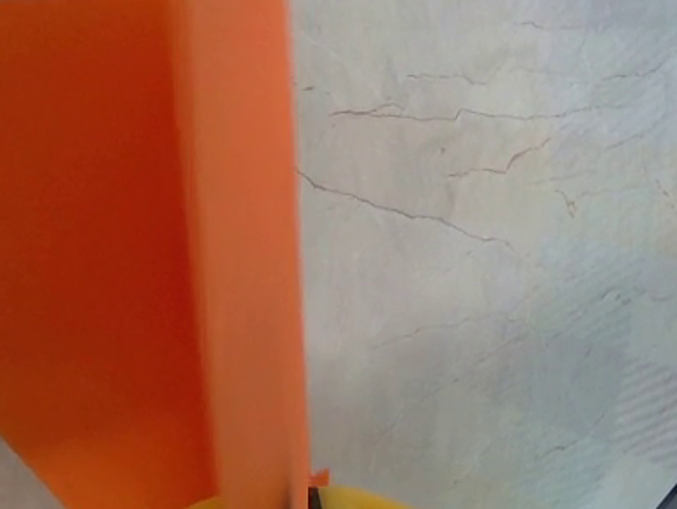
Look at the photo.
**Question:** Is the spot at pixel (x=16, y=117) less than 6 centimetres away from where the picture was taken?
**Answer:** Nope.

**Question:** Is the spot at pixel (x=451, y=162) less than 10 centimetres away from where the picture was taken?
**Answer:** Nope.

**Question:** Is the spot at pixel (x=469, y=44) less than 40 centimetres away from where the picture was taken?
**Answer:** Yep.

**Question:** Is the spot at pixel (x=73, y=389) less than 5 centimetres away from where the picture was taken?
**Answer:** Nope.

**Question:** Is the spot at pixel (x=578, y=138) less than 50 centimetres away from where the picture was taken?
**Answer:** Yep.

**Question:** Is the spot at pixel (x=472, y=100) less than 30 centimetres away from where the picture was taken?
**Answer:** Yep.

